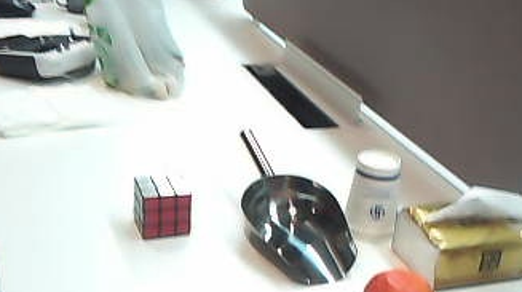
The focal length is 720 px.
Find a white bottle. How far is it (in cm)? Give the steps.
Location: (371, 211)
Edges: (366, 237), (382, 150)
Apparent span = sqrt((382 - 366)^2 + (237 - 150)^2) = 88 px
Physical span: about 10.8 cm
Distance = focal length * physical span / apparent span = 720 * 10.8 / 88 = 88.4 cm
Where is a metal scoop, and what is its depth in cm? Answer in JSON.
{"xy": [299, 228], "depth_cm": 85.2}
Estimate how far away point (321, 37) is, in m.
1.429
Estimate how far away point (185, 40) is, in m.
1.647
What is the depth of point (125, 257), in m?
0.815
